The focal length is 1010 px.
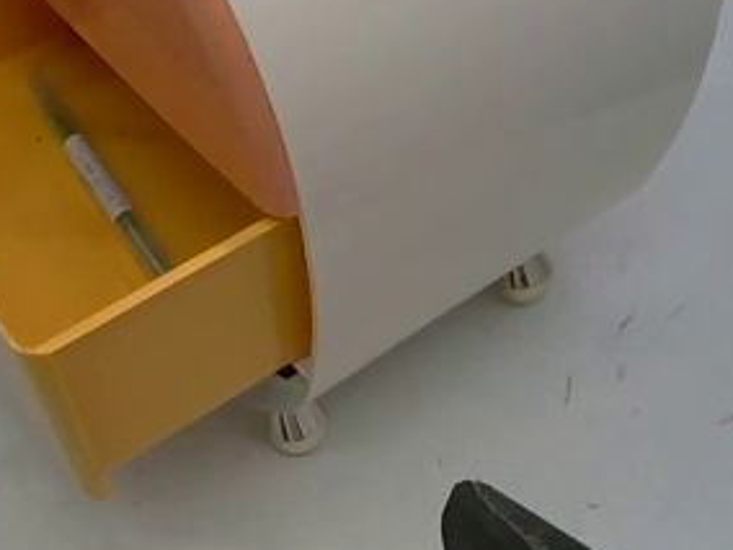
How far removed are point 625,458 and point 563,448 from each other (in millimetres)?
24

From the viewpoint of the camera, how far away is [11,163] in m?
0.39

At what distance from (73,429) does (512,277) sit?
0.806ft

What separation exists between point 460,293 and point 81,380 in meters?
0.15

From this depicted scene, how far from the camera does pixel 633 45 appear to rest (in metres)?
0.33

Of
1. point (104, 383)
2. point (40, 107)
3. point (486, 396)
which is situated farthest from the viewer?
point (486, 396)

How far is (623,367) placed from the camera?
0.45 m

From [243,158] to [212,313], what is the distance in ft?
0.14

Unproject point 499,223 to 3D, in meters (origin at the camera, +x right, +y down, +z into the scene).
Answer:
(0.042, -0.016, 0.341)

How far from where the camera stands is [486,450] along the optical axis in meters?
0.42

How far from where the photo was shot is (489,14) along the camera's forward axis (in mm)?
286

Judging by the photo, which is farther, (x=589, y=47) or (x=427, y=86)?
(x=589, y=47)

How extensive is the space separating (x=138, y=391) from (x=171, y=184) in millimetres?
121

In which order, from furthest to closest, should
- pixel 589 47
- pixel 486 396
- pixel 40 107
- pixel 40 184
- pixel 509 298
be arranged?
pixel 509 298 → pixel 486 396 → pixel 40 107 → pixel 40 184 → pixel 589 47

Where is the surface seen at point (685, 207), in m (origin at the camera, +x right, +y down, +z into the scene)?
(0.148, -0.030, 0.510)

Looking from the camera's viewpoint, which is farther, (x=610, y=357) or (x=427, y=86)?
(x=610, y=357)

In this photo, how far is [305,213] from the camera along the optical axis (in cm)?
26.8

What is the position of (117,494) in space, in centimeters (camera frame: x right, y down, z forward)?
(-10.4, 9.2, 41.0)

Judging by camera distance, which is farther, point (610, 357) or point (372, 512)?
point (610, 357)

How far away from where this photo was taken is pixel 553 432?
431 millimetres

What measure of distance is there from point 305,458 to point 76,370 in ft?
0.59

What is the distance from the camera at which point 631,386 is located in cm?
44.6

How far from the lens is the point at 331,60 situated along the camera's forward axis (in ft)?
0.85
